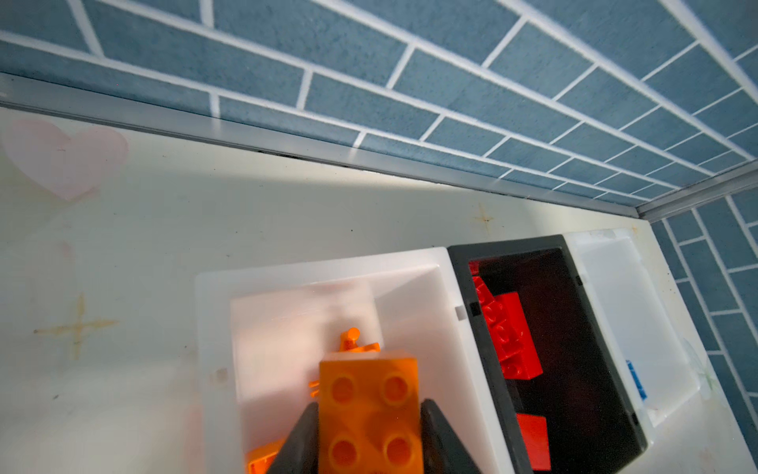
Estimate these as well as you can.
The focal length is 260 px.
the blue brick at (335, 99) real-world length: 12 cm
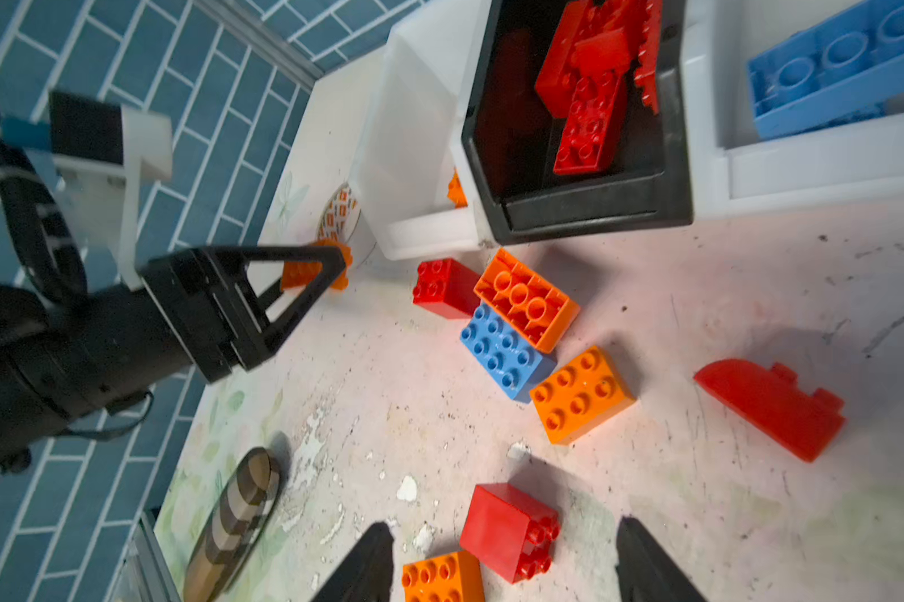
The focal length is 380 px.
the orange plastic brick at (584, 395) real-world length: 5 cm
